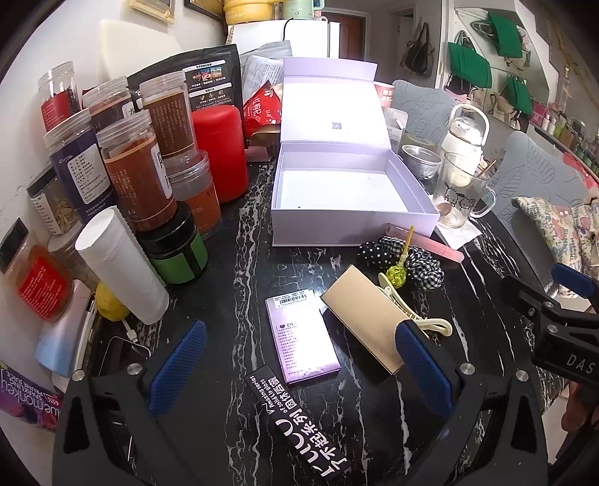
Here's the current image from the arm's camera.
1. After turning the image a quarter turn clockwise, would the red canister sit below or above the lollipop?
Above.
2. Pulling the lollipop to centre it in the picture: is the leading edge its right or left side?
Left.
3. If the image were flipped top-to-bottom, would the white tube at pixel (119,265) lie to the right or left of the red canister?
Left.
